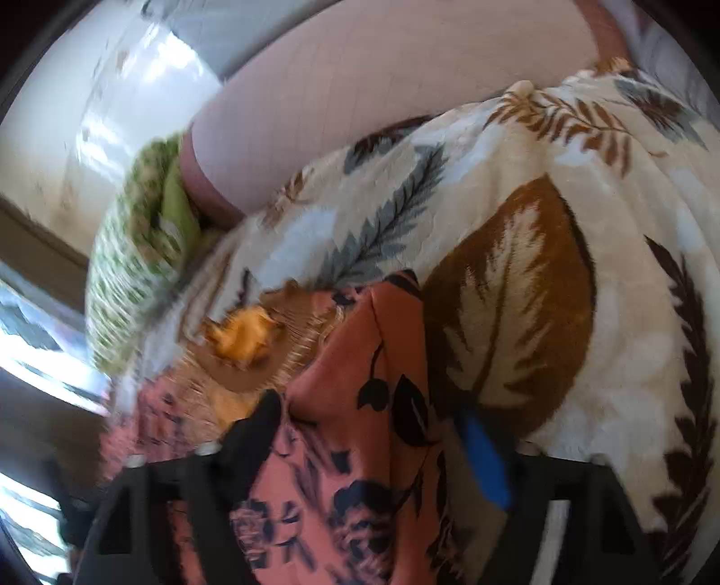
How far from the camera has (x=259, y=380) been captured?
207 millimetres

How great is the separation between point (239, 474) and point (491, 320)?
14.0 cm

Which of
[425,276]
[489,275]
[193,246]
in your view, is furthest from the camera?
[193,246]

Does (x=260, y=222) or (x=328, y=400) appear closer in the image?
(x=328, y=400)

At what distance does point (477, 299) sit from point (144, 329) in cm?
60.4

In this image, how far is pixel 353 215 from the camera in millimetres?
237

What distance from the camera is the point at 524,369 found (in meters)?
0.12

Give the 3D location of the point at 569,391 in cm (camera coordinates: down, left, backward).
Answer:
(3.8, -10.4, -10.8)

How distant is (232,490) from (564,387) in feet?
0.49

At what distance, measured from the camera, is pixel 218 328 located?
25.6cm

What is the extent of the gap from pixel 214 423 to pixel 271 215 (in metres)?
0.26

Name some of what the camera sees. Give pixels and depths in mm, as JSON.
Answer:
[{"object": "dusty-pink bolster", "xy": [383, 90], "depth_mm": 244}]

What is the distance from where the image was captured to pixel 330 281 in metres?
0.22

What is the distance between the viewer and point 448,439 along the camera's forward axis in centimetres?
12.8

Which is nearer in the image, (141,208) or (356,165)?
(356,165)

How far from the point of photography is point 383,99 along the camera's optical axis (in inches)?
9.94

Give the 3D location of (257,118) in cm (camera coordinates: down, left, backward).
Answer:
(-26.8, 14.5, -28.1)

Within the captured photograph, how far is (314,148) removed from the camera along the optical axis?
12.14 inches
